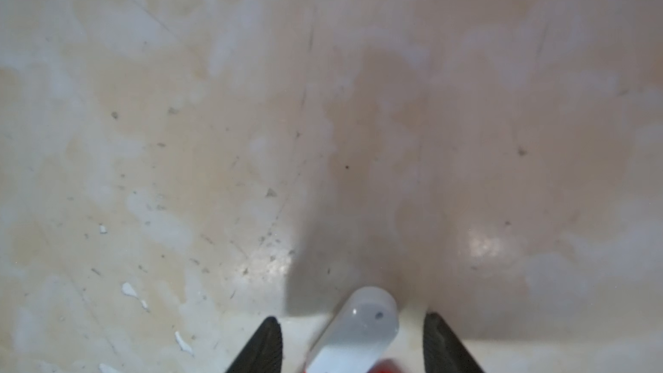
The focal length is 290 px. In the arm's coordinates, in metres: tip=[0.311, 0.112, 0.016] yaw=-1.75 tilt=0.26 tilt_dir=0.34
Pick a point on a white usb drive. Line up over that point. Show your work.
White usb drive: at (361, 344)
Going straight down, the gripper lands at: (355, 322)
Offset right in the image: about 0.002 m
Offset up in the image: about -0.008 m
Image right, in the arm's axes = (cos(yaw), sin(yaw)) = (cos(-1.75), sin(-1.75)) = (-0.178, -0.984)
Image up, in the arm's axes = (-sin(yaw), cos(yaw)) = (0.984, -0.178)
Move = offset right * image right + offset up * image up = 0.002 * (-0.178, -0.984) + (-0.008) * (0.984, -0.178) = (-0.008, -0.001) m
Goal = tip + move = (0.311, 0.112) + (-0.008, -0.001) = (0.303, 0.111) m
Distance to move = sqrt((-0.008)^2 + (-0.001)^2) = 0.008 m
Lined up before the move (within 0.02 m)? 0.008 < 0.02, so yes
